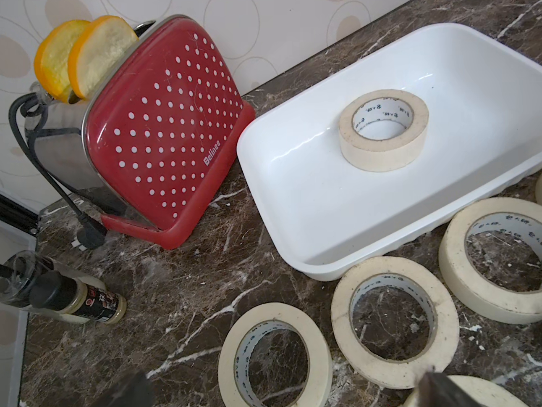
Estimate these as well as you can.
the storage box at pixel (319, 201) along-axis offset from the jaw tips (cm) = 30.4
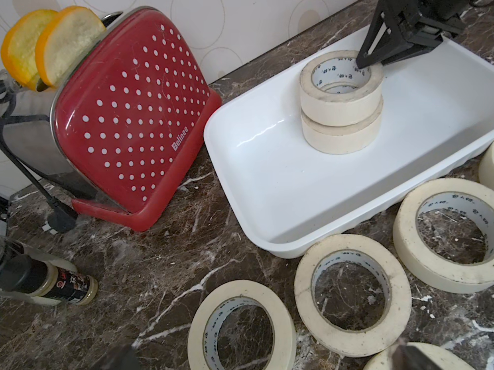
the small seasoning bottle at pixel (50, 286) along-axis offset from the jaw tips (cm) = 19.2
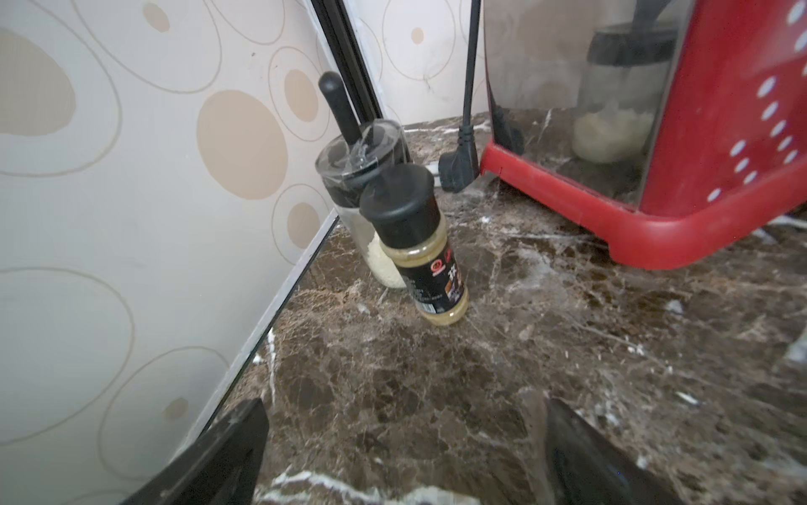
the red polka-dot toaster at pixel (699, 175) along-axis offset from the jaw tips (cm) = 7.2
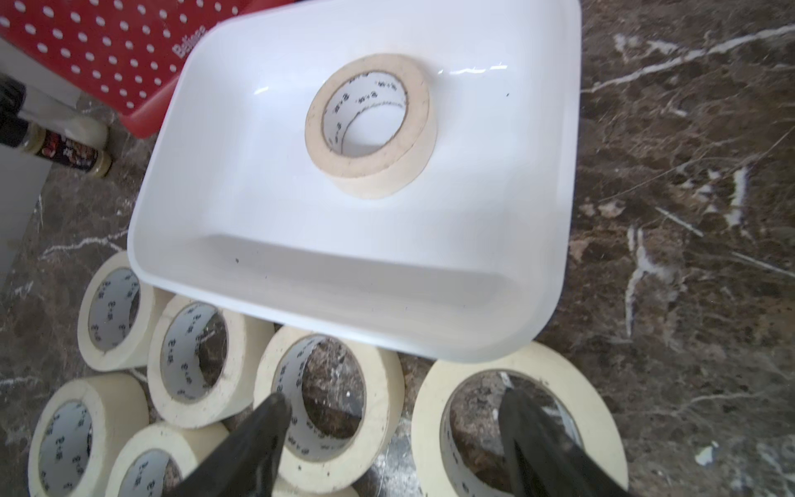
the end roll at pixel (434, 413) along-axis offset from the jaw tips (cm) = 5.2
